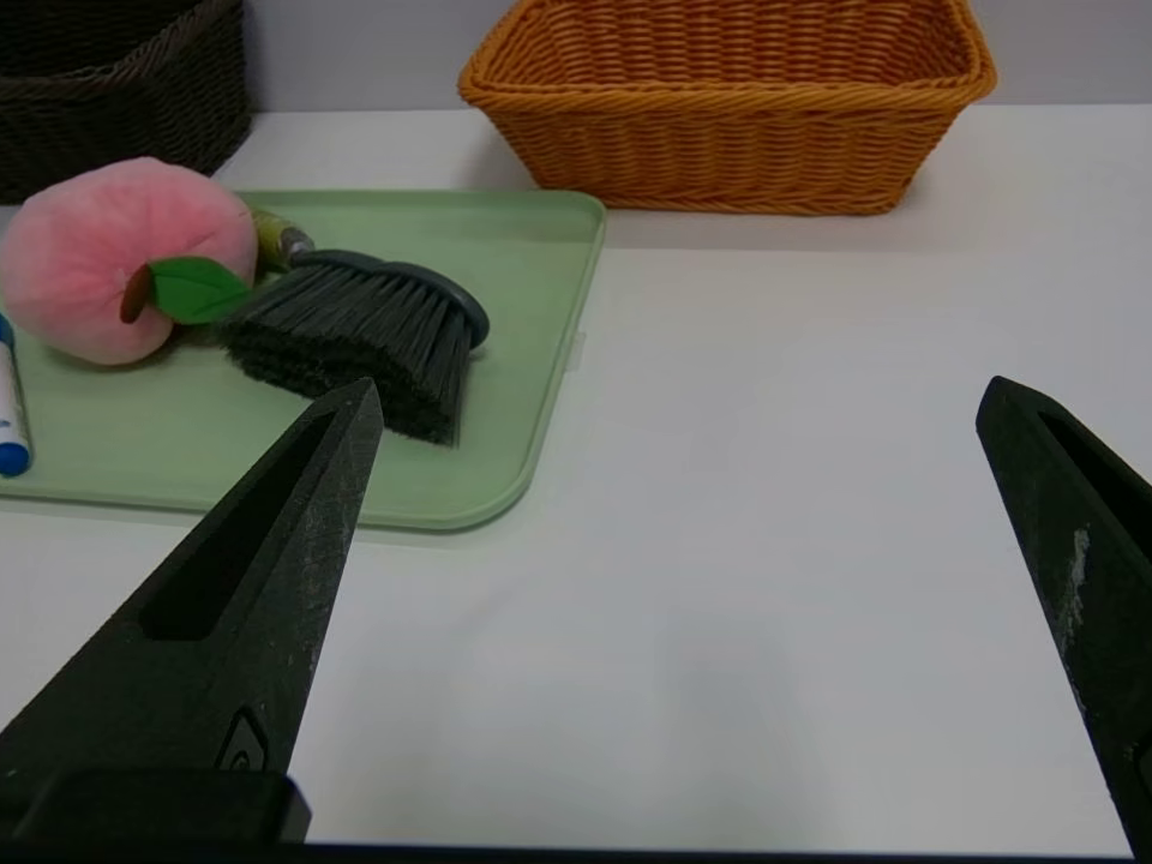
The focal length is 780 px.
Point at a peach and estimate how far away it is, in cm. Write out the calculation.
Position in the image: (124, 258)
Edges: (18, 325), (219, 186)
Size in pixels = sqrt((219 - 18)^2 + (325 - 186)^2) = 244 px
Real size ≈ 11.8 cm
Distance = focal length * real size / size in pixels = 780 * 11.8 / 244 = 37.7 cm
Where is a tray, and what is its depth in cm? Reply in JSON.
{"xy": [509, 397], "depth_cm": 37.3}
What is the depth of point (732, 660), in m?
0.271
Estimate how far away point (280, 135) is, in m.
0.615
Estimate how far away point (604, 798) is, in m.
0.242
